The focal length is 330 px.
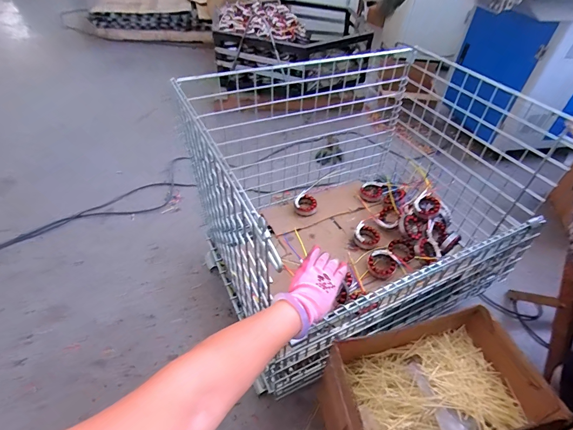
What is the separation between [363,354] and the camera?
0.76 m

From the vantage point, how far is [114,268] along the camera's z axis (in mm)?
1187

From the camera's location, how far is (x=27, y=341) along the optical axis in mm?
975

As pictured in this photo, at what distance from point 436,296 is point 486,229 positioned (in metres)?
0.34

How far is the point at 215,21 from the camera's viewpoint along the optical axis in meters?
2.01

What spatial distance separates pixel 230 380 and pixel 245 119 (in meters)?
0.76

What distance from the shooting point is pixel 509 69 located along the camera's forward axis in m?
1.41

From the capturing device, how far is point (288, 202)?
1.23 m

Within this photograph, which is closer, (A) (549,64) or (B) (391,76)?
(B) (391,76)

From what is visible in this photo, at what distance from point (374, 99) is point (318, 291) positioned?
2.733 ft

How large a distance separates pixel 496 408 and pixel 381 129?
2.995 ft

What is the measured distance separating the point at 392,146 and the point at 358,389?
0.90 m

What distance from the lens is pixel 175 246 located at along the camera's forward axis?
1.25 metres

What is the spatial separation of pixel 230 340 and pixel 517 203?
0.87 meters

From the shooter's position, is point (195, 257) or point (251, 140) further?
point (195, 257)

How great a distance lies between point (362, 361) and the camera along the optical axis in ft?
2.41

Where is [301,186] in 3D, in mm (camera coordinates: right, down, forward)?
(60, -109, 1240)

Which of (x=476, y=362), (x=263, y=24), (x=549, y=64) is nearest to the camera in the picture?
(x=476, y=362)

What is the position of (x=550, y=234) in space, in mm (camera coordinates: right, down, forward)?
(880, 65, 1054)

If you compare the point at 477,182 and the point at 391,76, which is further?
the point at 391,76

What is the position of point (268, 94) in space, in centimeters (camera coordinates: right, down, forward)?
(-4.9, -34.2, 92.9)

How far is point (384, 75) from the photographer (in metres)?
1.06

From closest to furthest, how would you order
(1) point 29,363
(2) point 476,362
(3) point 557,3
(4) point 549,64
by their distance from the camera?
(2) point 476,362, (1) point 29,363, (3) point 557,3, (4) point 549,64
